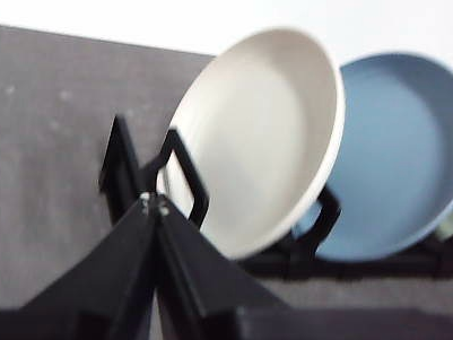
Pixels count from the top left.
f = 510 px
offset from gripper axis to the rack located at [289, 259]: Right by 114 mm, down by 199 mm.
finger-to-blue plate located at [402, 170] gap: 380 mm.
